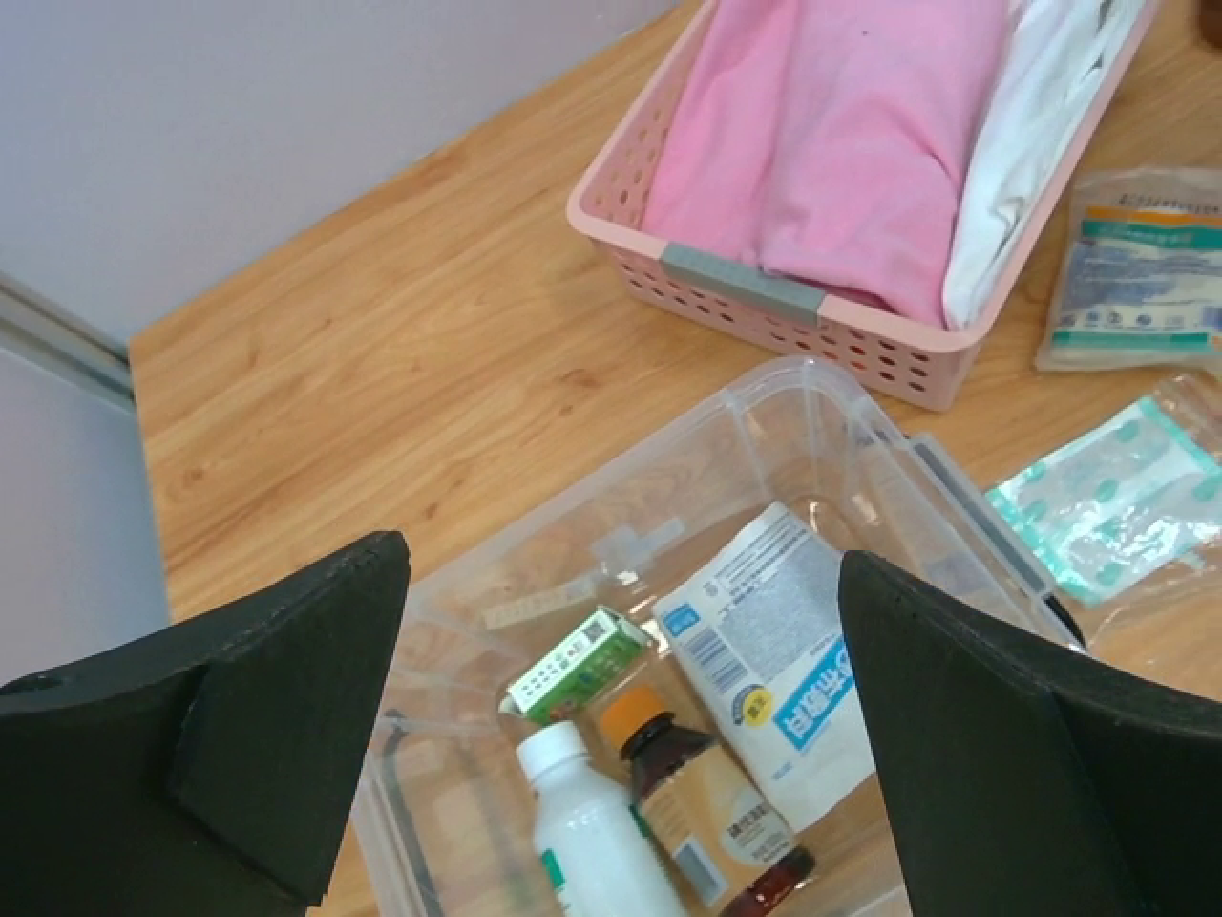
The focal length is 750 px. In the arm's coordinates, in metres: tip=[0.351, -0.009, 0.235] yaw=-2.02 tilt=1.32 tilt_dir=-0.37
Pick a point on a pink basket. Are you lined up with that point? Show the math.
Pink basket: at (892, 339)
Going straight down, the gripper lands at: (758, 697)
Gap right in the image ≈ 0.070 m
Gap up in the image ≈ 0.129 m
Image right, in the arm's axes = (cos(yaw), sin(yaw)) = (cos(-2.02), sin(-2.02)) = (-0.434, -0.901)
Image up, in the arm's axes = (-sin(yaw), cos(yaw)) = (0.901, -0.434)
Move = gap right * image right + gap up * image up = 0.070 * (-0.434, -0.901) + 0.129 * (0.901, -0.434) = (0.086, -0.119) m
Goal = tip + move = (0.351, -0.009) + (0.086, -0.119) = (0.437, -0.128) m
Length of the move = sqrt(0.086^2 + (-0.119)^2) = 0.147 m
Lined up (within 0.02 m)? 0.147 >= 0.02, so no
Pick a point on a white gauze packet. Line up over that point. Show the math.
White gauze packet: at (753, 631)
Going straight down, the gripper lands at: (758, 697)
Gap right in the image ≈ 0.000 m
Gap up in the image ≈ 0.029 m
Image right, in the arm's axes = (cos(yaw), sin(yaw)) = (cos(-2.02), sin(-2.02)) = (-0.434, -0.901)
Image up, in the arm's axes = (-sin(yaw), cos(yaw)) = (0.901, -0.434)
Move = gap right * image right + gap up * image up = 0.000 * (-0.434, -0.901) + 0.029 * (0.901, -0.434) = (0.026, -0.013) m
Goal = tip + move = (0.351, -0.009) + (0.026, -0.013) = (0.377, -0.022) m
Length of the move = sqrt(0.026^2 + (-0.013)^2) = 0.029 m
Lined up to begin with (within 0.02 m)? 0.029 >= 0.02, so no
